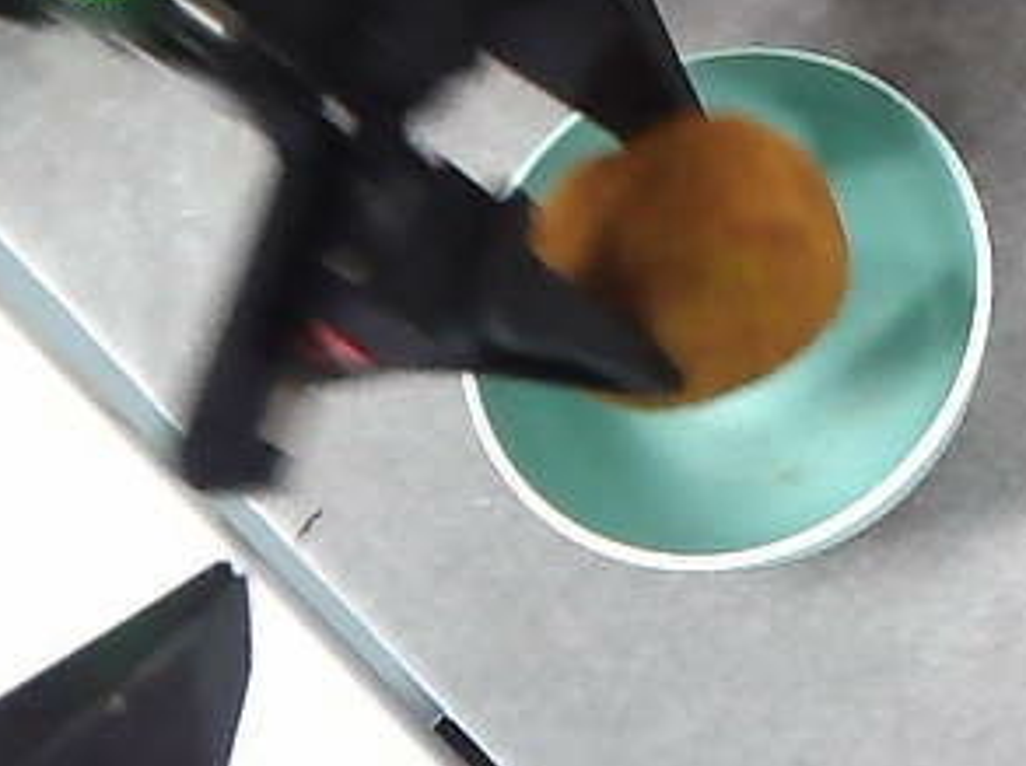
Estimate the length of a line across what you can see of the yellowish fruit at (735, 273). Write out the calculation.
Real size: about 5.3 cm
Edges: (624, 143), (804, 353)
Size in pixels = sqrt((804 - 624)^2 + (353 - 143)^2) = 277 px
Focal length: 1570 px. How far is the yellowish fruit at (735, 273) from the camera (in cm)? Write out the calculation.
Distance = focal length * real size / size in pixels = 1570 * 5.3 / 277 = 30.0 cm
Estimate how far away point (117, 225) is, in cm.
46.9
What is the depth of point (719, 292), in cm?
29.1
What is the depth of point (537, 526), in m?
0.392
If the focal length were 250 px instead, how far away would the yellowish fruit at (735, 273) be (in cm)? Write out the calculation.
Distance = focal length * real size / size in pixels = 250 * 5.3 / 277 = 4.8 cm
